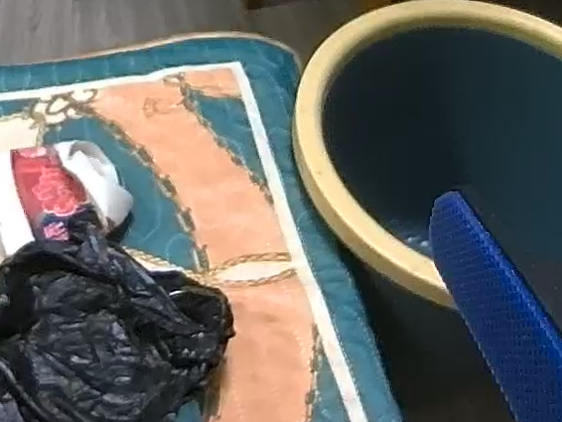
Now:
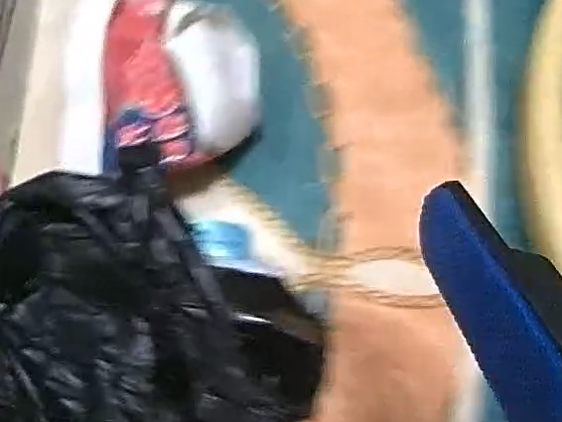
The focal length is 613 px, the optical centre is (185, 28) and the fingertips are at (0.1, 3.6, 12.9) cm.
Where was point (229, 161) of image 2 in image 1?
[119, 234]
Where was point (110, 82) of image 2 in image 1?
[27, 202]
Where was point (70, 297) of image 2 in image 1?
[61, 318]
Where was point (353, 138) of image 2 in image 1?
[193, 203]
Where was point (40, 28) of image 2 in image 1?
out of view
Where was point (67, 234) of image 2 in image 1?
[48, 280]
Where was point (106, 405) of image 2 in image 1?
[112, 363]
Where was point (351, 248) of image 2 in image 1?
[214, 264]
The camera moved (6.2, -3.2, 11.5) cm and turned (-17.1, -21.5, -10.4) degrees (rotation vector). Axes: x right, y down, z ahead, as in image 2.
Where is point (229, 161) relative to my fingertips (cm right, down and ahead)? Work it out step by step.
In image 1: (119, 234)
Lens distortion: too large to triangulate
Estimated depth ≈ 23.0 cm
Right of the camera = (x - centre x) * depth / focal length = (229 - 185) * 23.0 / 613 = 1.7 cm
Down from the camera = (y - centre y) * depth / focal length = (161 - 28) * 23.0 / 613 = 5.0 cm
From the fingertips = (right, down, depth) - fingertips = (1.7, 5.0, 23.0) - (0.1, 3.6, 12.9) = (1.6, 1.4, 10.1) cm
Is that point where the fingertips would close? no
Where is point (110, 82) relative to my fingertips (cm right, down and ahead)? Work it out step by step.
In image 1: (27, 202)
Lens distortion: too large to triangulate
Estimated depth ≈ 24.2 cm
Right of the camera = (x - centre x) * depth / focal length = (110 - 185) * 24.2 / 613 = -3.0 cm
Down from the camera = (y - centre y) * depth / focal length = (82 - 28) * 24.2 / 613 = 2.1 cm
From the fingertips = (right, down, depth) - fingertips = (-3.0, 2.1, 24.2) - (0.1, 3.6, 12.9) = (-3.1, -1.5, 11.3) cm
Is that point where the fingertips would close? no
